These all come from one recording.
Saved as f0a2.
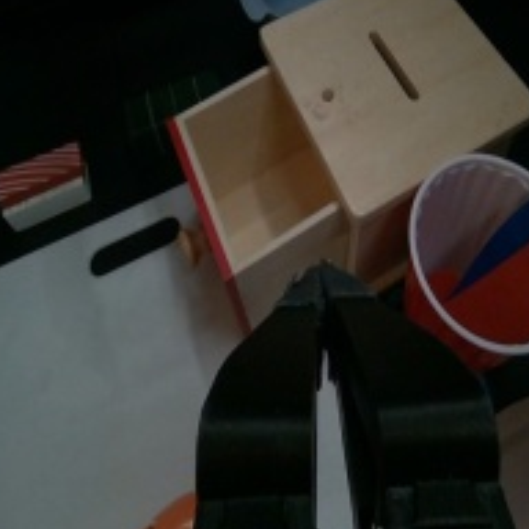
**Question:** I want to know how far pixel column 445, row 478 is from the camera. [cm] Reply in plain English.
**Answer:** I'd estimate 7.0 centimetres.

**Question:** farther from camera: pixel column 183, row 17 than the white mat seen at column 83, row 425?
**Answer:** Yes.

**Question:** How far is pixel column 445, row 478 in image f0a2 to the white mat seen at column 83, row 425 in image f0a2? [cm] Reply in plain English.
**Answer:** ~31.0 centimetres

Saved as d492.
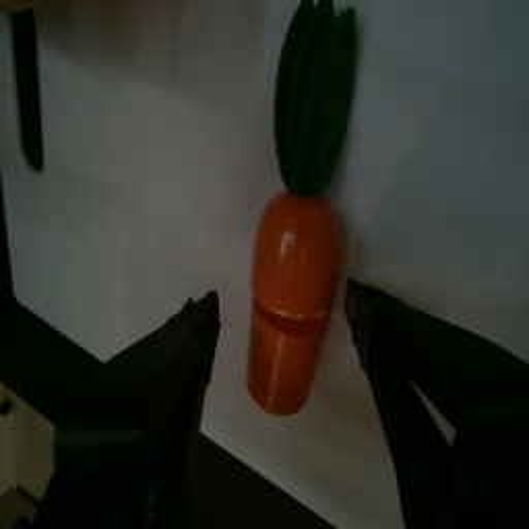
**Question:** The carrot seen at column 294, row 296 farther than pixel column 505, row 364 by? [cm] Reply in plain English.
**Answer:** Something like 5.9 centimetres.

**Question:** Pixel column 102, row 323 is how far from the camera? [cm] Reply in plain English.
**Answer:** Close to 24.6 centimetres.

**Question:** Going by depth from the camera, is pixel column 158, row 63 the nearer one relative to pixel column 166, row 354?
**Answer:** No.

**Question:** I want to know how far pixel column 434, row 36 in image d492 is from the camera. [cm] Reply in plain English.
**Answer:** About 12.0 centimetres from the camera.

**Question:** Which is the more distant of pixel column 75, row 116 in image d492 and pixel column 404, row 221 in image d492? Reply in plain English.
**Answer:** I think pixel column 75, row 116 in image d492.

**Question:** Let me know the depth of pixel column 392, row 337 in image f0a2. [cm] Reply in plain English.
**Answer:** About 9.3 centimetres.

